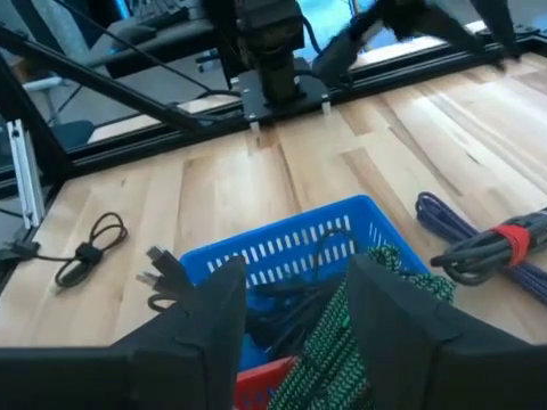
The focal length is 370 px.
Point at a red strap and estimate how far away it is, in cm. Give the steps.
Location: (515, 234)
Opposite edges: (507, 224), (522, 258)
Apparent size = √((522 − 507)² + (258 − 224)²) = 37 px
True size ≈ 2.4 cm
Depth = focal length × true size ÷ apparent size = 370 × 2.4 ÷ 37 = 24.0 cm
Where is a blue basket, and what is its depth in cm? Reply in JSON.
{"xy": [278, 246], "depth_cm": 28.9}
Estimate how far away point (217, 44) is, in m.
0.955
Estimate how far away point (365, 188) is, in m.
0.383
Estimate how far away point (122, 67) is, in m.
0.927
